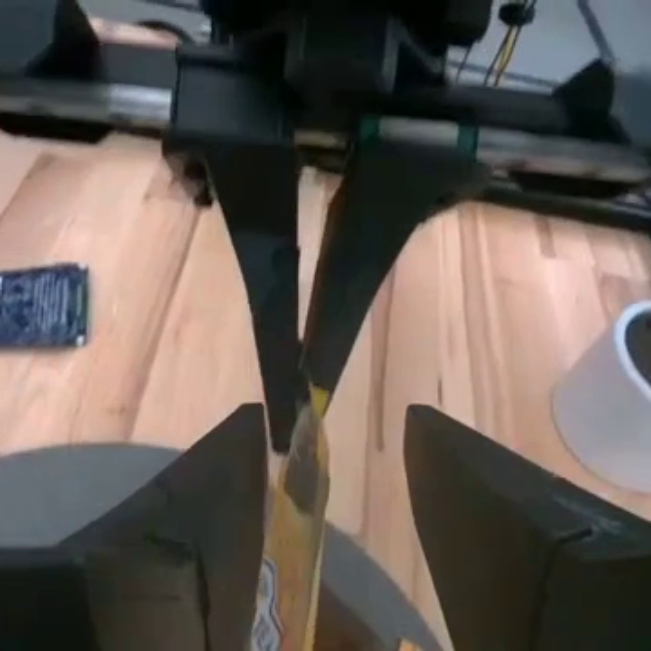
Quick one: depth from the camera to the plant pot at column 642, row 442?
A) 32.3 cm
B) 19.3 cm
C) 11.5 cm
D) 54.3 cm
A
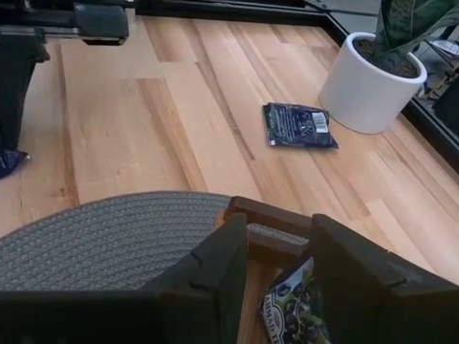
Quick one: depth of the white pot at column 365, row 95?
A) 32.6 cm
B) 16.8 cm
A
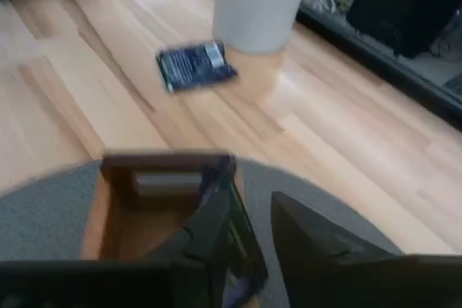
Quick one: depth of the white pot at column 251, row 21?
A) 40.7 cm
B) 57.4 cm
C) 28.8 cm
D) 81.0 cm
C
